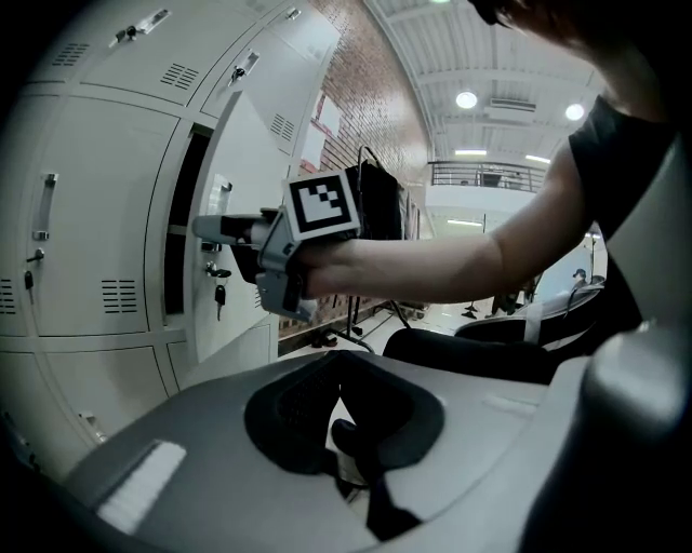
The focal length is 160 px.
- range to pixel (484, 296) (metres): 0.172
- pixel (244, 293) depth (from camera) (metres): 0.311
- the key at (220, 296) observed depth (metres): 0.207
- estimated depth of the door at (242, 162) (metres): 0.208
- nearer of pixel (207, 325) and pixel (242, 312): pixel (207, 325)
